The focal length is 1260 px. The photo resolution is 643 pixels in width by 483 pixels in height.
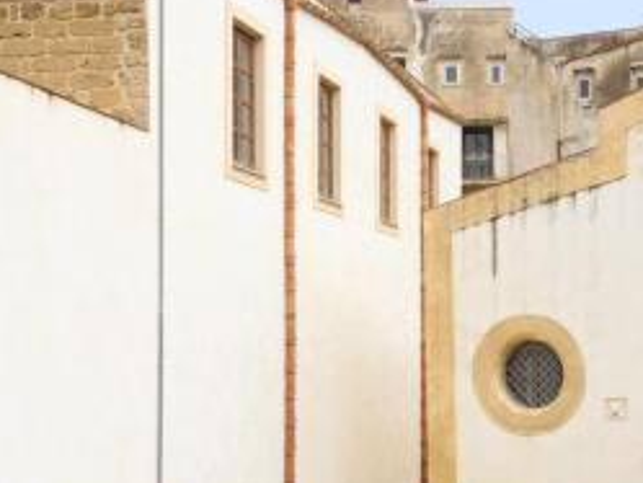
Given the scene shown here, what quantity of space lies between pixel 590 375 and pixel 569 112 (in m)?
22.1

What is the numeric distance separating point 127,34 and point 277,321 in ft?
14.8

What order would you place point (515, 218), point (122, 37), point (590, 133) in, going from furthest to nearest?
point (590, 133), point (515, 218), point (122, 37)

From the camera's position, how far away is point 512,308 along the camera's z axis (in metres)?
15.2

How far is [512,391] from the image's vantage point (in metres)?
15.3

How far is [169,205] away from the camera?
13225 millimetres

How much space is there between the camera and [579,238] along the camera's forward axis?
1486 centimetres

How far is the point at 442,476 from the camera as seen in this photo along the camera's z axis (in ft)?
50.7

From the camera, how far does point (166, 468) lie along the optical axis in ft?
42.4

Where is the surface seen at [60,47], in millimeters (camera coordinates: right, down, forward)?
(-2597, -1924, 13147)

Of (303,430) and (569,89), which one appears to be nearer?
(303,430)

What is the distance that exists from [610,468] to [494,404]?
1.65 meters

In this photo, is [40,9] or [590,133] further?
[590,133]

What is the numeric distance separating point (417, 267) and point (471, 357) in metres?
6.76

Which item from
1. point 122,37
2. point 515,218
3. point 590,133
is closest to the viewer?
point 122,37

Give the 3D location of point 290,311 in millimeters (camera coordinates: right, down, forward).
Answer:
(-392, 900, 16242)

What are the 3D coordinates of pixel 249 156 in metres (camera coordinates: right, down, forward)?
(-0.87, -1.02, 15.60)

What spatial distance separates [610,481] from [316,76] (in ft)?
22.0

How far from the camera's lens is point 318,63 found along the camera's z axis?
684 inches

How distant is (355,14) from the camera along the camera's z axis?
126 feet

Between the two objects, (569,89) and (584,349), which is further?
(569,89)

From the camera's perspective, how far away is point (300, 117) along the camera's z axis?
649 inches

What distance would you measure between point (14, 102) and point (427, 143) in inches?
509
